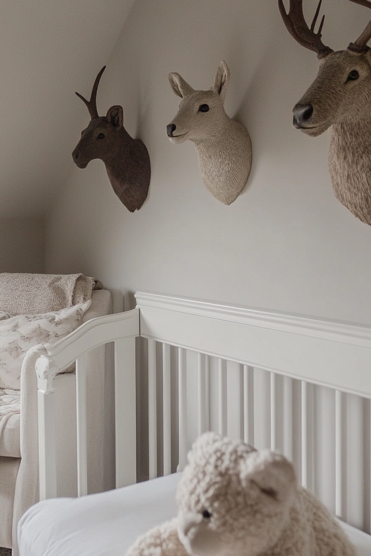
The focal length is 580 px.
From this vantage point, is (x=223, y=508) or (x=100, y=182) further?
(x=100, y=182)

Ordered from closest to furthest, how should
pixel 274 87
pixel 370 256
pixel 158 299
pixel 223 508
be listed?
pixel 223 508 < pixel 370 256 < pixel 274 87 < pixel 158 299

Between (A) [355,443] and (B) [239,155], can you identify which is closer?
(A) [355,443]

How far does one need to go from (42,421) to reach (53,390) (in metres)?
0.11

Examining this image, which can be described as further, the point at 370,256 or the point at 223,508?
the point at 370,256

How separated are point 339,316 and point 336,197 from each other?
29 centimetres

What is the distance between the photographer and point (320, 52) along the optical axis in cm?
124

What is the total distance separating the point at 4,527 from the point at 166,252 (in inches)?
42.9

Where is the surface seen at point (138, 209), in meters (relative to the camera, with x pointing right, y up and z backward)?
(-0.18, 0.27, -2.27)

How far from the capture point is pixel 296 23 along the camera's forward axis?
1284mm

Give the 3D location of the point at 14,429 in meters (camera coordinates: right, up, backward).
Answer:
(-0.58, -0.51, -1.95)

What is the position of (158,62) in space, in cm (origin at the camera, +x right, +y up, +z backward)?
(-10, 81, -214)

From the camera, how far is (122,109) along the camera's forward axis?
229cm

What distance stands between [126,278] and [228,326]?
2.81 ft

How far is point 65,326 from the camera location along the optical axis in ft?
7.65

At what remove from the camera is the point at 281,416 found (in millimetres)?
1595

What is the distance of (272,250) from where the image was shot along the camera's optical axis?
64.3 inches

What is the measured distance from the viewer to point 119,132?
2215 mm

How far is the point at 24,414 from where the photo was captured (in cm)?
190

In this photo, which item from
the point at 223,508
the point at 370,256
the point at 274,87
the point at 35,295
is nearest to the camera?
the point at 223,508

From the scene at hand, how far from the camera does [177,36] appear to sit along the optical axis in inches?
79.9

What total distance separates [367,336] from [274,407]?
39 centimetres

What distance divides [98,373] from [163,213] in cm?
65
